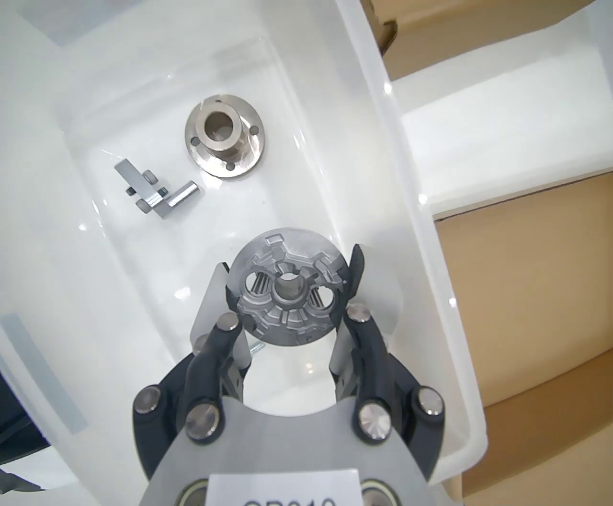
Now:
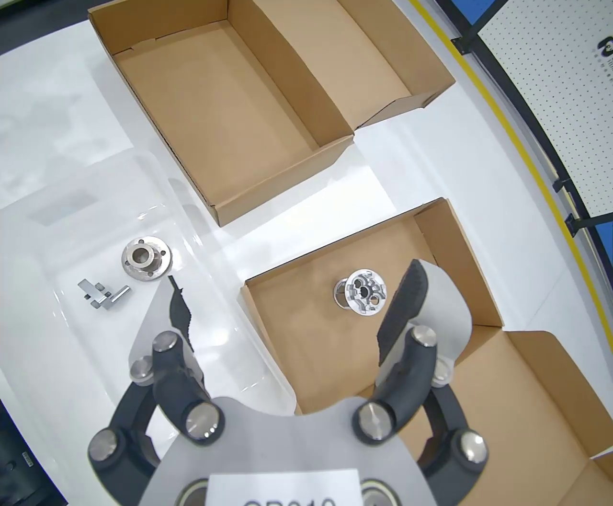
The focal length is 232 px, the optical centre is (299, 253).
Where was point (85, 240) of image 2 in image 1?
[128, 94]
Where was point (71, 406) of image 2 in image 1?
[112, 344]
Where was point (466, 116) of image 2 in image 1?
out of view
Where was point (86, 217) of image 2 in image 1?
[130, 53]
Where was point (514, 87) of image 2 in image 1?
out of view
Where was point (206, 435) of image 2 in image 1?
on the gripper
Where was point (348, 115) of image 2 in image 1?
out of view
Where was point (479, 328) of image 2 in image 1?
out of view
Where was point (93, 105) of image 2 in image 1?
out of view
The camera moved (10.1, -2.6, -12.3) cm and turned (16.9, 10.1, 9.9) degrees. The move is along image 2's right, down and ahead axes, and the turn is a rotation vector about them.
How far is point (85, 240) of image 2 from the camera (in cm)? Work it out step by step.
Same point in image 1: (128, 94)
Lens distortion: too large to triangulate
Estimated depth ~ 27.6 cm
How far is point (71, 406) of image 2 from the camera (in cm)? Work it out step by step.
Same point in image 1: (112, 344)
Lens distortion: too large to triangulate
Estimated depth ~ 24.7 cm
